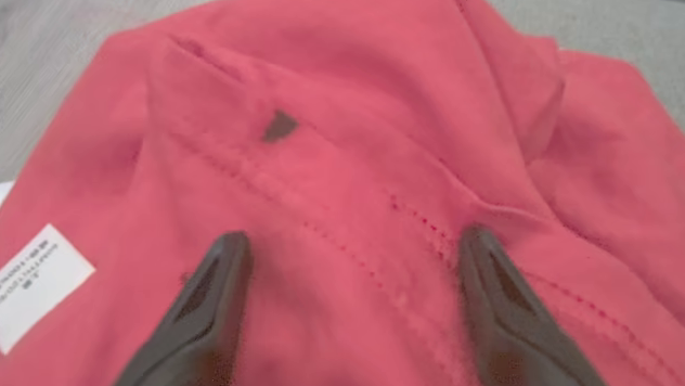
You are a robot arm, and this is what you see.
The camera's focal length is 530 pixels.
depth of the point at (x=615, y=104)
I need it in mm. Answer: 159 millimetres.
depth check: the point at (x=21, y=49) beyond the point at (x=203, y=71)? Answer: Yes.
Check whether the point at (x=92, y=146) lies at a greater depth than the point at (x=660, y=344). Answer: Yes.
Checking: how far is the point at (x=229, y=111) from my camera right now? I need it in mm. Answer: 122 millimetres.
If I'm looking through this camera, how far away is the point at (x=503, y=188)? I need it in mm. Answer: 110 millimetres.
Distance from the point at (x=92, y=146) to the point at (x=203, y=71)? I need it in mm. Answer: 41 millimetres.
